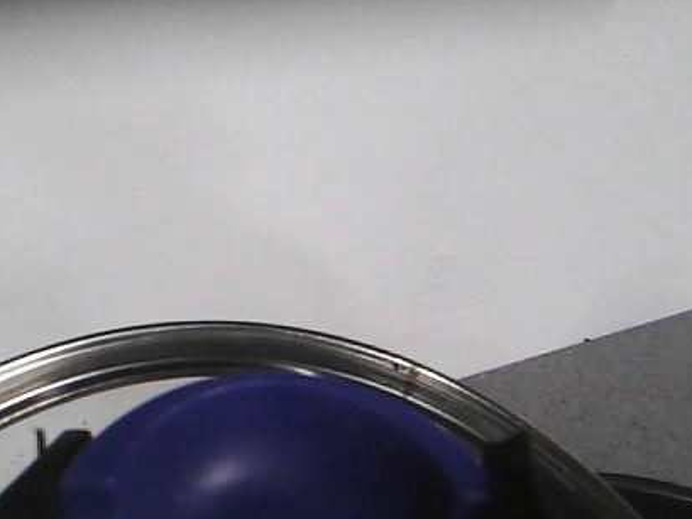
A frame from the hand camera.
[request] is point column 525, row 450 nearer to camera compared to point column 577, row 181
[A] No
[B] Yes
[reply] B
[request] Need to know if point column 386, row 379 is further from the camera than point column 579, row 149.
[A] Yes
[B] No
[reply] B
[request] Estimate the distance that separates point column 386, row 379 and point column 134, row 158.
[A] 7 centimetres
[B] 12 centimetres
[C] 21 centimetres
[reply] C
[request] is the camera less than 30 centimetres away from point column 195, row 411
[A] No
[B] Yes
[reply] B
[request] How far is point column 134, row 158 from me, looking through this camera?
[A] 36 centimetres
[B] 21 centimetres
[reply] A
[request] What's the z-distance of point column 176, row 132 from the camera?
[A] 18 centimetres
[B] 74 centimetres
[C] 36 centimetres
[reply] C
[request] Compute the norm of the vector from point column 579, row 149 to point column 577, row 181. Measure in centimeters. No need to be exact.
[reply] 2 centimetres
